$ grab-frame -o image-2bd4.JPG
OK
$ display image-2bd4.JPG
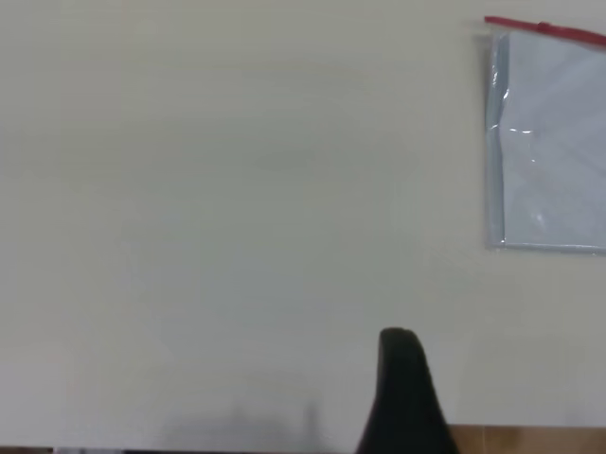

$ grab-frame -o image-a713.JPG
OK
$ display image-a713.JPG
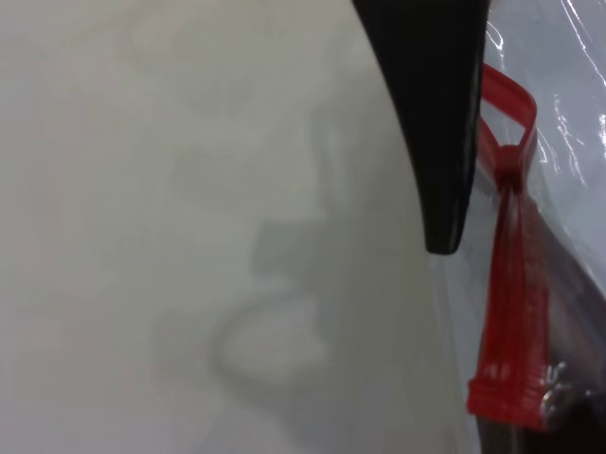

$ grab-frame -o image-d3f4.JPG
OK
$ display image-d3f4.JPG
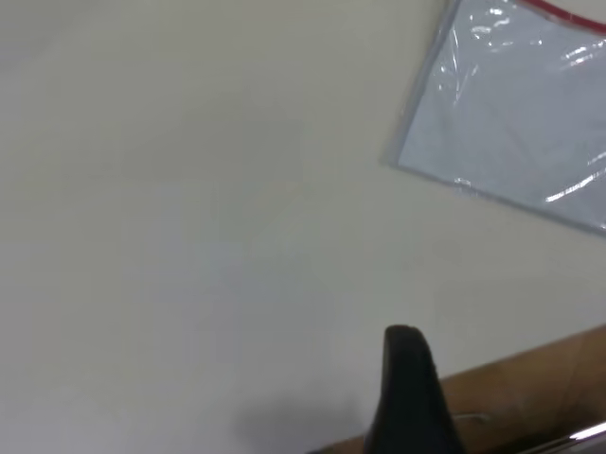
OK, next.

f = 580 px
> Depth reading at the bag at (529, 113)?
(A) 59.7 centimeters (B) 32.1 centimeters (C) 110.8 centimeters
(A) 59.7 centimeters
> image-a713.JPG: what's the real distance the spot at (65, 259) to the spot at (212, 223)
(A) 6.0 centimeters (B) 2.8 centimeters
(A) 6.0 centimeters
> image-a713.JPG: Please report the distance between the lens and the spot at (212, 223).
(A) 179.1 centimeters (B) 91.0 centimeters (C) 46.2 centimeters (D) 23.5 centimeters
(D) 23.5 centimeters
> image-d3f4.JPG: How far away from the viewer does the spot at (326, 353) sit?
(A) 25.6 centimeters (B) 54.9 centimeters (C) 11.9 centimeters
(B) 54.9 centimeters
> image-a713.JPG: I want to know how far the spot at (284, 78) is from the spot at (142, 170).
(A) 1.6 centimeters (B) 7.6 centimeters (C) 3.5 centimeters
(B) 7.6 centimeters
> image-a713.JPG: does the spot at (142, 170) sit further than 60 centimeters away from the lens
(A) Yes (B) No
(B) No
